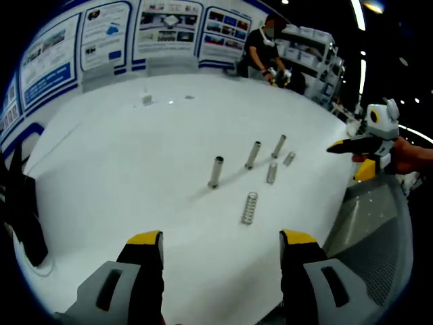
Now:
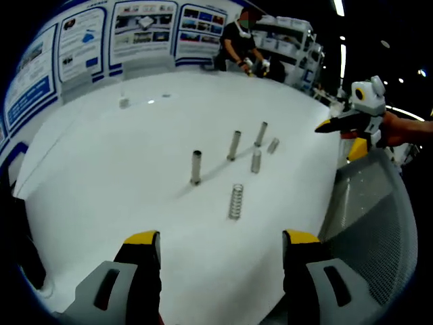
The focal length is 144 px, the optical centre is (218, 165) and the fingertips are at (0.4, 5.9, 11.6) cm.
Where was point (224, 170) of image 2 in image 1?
[241, 177]
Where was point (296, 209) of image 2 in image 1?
[304, 221]
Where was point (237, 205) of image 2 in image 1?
[250, 212]
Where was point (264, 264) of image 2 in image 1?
[269, 268]
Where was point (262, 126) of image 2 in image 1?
[280, 139]
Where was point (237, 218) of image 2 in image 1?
[249, 224]
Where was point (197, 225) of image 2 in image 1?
[209, 227]
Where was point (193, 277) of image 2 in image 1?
[198, 277]
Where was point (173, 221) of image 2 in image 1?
[186, 221]
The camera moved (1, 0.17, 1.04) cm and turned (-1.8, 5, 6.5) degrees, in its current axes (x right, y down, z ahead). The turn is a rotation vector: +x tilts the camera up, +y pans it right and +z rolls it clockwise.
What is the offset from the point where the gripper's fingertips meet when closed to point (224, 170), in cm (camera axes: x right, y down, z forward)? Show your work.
Match in image 1: (241, 177)
Lens distortion: small
With the camera's turn undone = (241, 177) rotated by (1.8, -5, -6.5) degrees = (229, 170)
Shift in x = 229 - 224 = 5 px, too small to triangulate
Depth ~ 24.5 cm
Right of the camera = (x - centre x) * depth / focal length = (224 - 218) * 24.5 / 144 = 1.0 cm
Down from the camera = (y - centre y) * depth / focal length = (170 - 165) * 24.5 / 144 = 0.9 cm
From the fingertips = (right, down, depth) - fingertips = (1.0, 0.9, 24.5) - (0.4, 5.9, 11.6) = (0.6, -5.0, 12.9) cm
Between the fingers? no
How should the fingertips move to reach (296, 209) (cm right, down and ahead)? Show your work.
Match in image 1: (304, 221)
Lens distortion: too large to triangulate
Depth ~ 20.5 cm
Right of the camera ~ 12.9 cm
Down from the camera ~ 7.2 cm
From the fingertips = (right, down, depth) - fingertips = (12.9, 7.2, 20.5) - (0.4, 5.9, 11.6) = (12.5, 1.3, 8.9) cm
Between the fingers? no
